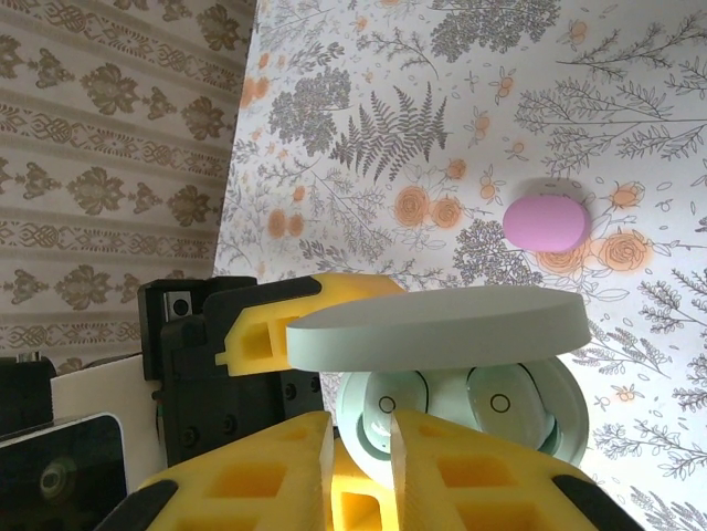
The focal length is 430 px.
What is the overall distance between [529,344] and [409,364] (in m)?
0.022

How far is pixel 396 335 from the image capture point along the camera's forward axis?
81 millimetres

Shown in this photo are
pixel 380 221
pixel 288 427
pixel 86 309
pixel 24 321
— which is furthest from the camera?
pixel 86 309

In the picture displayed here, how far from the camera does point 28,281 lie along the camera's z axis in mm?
573

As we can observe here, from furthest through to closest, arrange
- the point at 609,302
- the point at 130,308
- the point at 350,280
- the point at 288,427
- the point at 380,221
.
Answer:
the point at 130,308 > the point at 380,221 > the point at 609,302 > the point at 350,280 > the point at 288,427

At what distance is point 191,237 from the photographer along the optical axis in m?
0.722

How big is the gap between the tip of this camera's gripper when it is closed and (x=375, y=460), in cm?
1.9

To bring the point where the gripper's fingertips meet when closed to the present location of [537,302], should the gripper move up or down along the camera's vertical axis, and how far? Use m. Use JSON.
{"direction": "up", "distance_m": 0.028}

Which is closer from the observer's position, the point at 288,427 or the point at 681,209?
the point at 288,427

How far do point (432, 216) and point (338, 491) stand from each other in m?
0.316

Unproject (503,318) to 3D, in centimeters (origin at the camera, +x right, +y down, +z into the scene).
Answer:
(2.7, 1.0, 7.8)

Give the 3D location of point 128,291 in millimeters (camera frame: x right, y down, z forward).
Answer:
(-355, 41, 668)

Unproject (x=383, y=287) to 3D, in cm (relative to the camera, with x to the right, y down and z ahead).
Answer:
(0.8, 0.6, 12.8)

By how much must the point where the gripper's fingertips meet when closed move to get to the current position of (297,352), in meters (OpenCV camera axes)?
(-0.014, -0.016, 0.003)

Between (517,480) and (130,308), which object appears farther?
(130,308)

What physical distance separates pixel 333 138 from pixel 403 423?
18.13 inches

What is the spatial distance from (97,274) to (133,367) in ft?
1.745

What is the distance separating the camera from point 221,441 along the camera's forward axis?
15.4 cm

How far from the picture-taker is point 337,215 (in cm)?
49.3

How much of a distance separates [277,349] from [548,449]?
0.263 feet

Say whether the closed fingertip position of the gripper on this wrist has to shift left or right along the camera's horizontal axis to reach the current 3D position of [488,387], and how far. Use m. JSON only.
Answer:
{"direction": "right", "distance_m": 0.028}

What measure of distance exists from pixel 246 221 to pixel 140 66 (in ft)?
0.880

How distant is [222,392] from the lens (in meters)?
0.156

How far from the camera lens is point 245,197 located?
627mm

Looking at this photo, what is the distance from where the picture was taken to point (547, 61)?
33.9 centimetres

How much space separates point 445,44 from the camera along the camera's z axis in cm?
40.5

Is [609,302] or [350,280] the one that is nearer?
[350,280]
